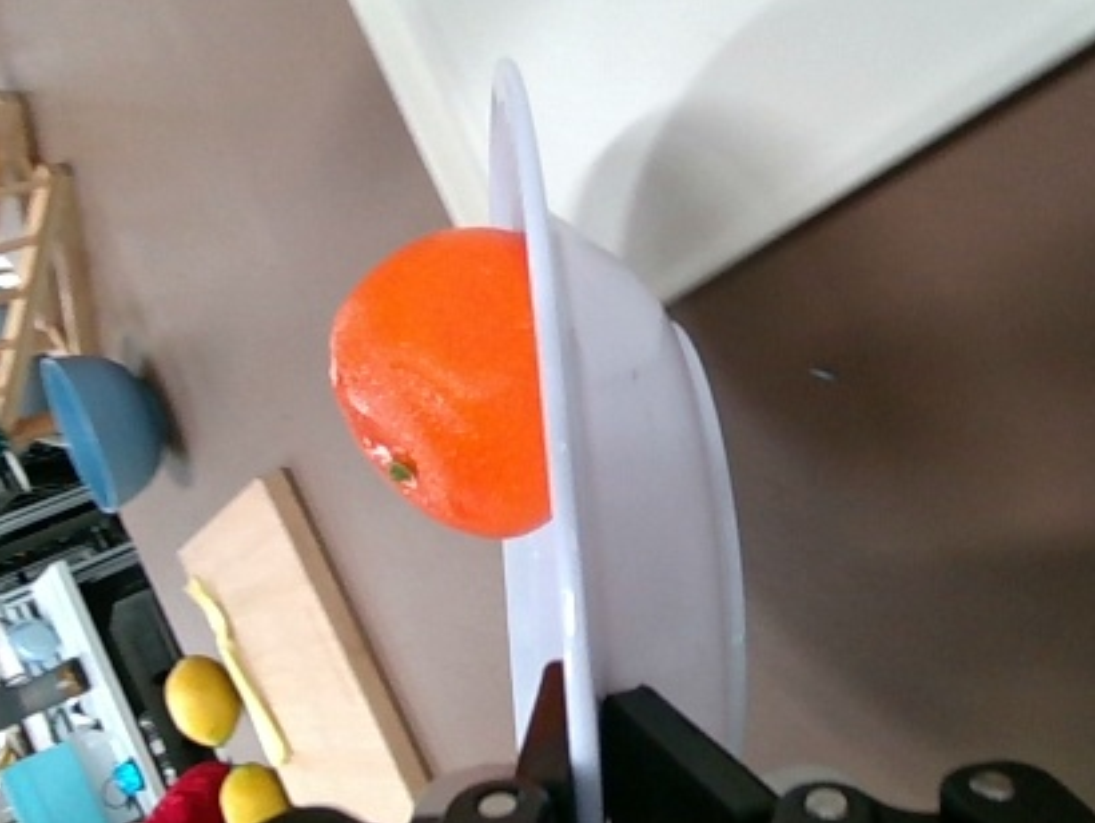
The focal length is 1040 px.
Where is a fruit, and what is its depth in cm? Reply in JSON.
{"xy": [431, 351], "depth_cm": 18.7}
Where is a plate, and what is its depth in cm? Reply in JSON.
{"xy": [628, 583], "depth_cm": 15.1}
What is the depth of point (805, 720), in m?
0.321
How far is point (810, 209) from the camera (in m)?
0.250
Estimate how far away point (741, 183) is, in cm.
26.9
